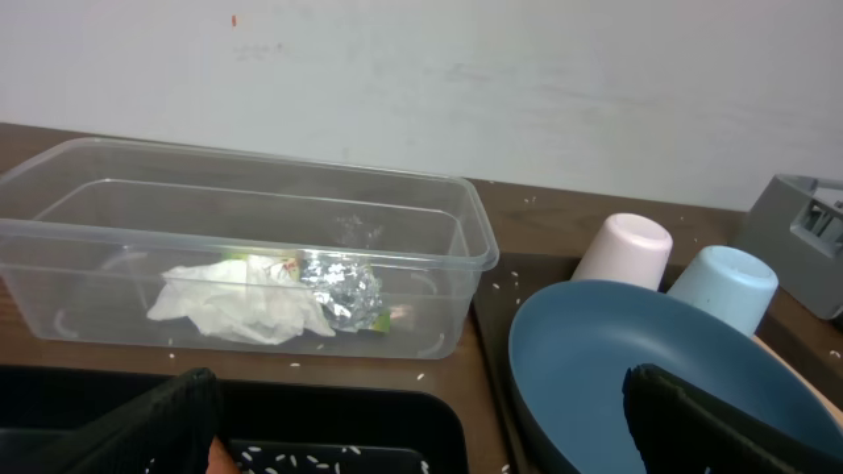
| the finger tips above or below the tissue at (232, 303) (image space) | below |
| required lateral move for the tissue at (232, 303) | left |
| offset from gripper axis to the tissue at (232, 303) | 120 millimetres to the left, then 83 millimetres down |
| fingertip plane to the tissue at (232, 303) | 152 millimetres |
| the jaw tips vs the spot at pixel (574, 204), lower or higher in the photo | lower |
